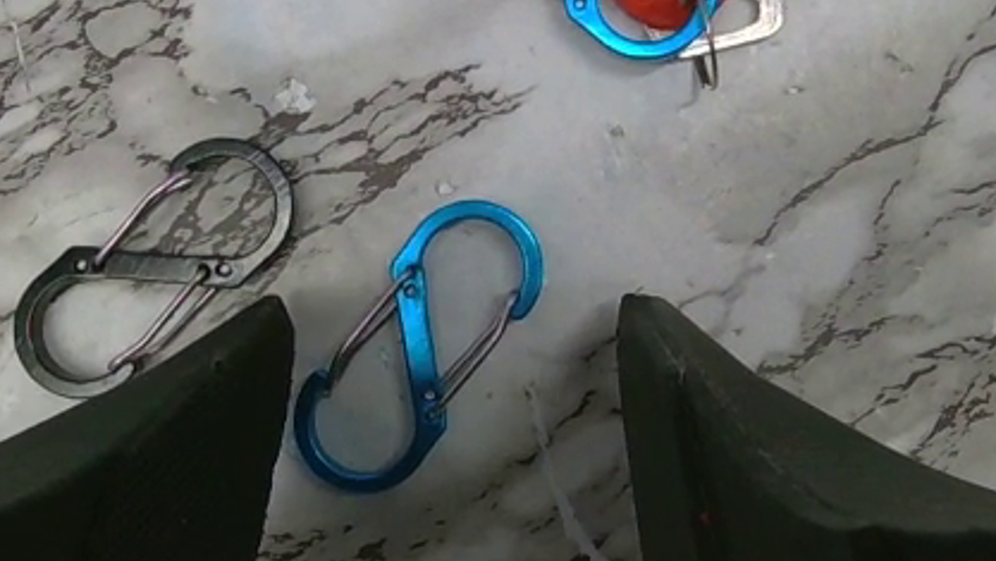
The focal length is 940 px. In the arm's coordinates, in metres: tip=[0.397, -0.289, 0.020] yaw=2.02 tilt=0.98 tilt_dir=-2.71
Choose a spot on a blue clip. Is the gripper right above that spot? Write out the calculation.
Blue clip: at (419, 380)
Going straight down, the gripper lands at: (455, 317)
Offset right in the picture ≈ -0.006 m
Offset up in the picture ≈ -0.010 m
Picture right, in the arm's axes = (cos(yaw), sin(yaw)) = (cos(2.02), sin(2.02)) = (-0.434, 0.901)
Picture up, in the arm's axes = (-sin(yaw), cos(yaw)) = (-0.901, -0.434)
Move = offset right * picture right + offset up * picture up = -0.006 * (-0.434, 0.901) + (-0.010) * (-0.901, -0.434) = (0.012, -0.001) m
New position = tip + move = (0.397, -0.289) + (0.012, -0.001) = (0.409, -0.290) m
Length of the move = sqrt(0.012^2 + (-0.001)^2) = 0.012 m
Lined up (within 0.02 m)? 0.012 < 0.02, so yes
